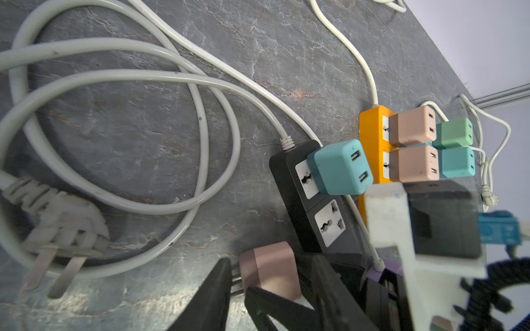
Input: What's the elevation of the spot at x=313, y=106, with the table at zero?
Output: approx. 0.0 cm
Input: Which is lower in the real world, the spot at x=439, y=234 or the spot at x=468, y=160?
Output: the spot at x=468, y=160
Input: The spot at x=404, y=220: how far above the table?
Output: approx. 12.1 cm
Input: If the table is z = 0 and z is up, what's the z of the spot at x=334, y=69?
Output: approx. 0.0 cm
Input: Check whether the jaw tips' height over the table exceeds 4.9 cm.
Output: yes
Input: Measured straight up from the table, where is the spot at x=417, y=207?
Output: approx. 12.7 cm
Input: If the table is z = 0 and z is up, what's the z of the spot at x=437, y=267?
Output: approx. 12.8 cm
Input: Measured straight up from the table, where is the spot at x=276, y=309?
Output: approx. 5.9 cm
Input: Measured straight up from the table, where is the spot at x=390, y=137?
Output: approx. 3.3 cm
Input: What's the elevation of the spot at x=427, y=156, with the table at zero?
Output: approx. 7.5 cm
